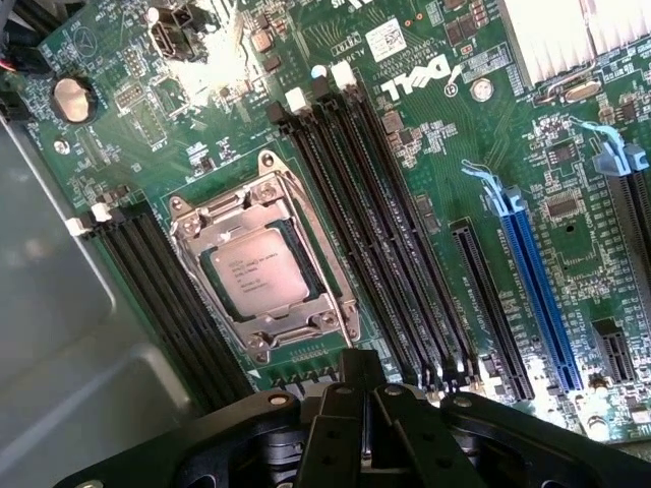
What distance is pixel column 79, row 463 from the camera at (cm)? 18.5 cm.
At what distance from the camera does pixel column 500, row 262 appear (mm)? Close to 173 mm.
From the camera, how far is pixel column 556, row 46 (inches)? The depth is 5.2 in.
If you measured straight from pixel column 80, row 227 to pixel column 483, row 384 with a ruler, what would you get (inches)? They're about 8.4 in apart.
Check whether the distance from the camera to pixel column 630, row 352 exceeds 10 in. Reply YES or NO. NO
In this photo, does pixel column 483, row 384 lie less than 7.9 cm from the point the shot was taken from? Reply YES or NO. NO
